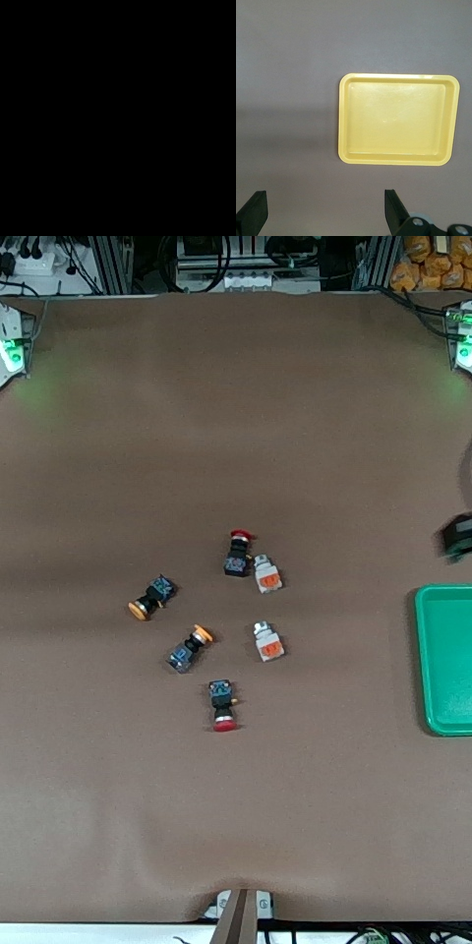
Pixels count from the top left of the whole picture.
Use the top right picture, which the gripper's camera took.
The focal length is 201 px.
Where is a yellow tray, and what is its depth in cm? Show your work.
Pixel: (397, 120)
Endpoints: (338, 118), (455, 120)
Size in pixels = √((455 - 338)² + (120 - 118)²) = 117 px
True size ≈ 33.7 cm
Distance = focal length · true size / size in pixels = 201 · 33.7 / 117 = 57.9 cm
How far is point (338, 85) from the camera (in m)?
0.582
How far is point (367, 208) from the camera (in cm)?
65.0
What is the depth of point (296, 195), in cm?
64.9
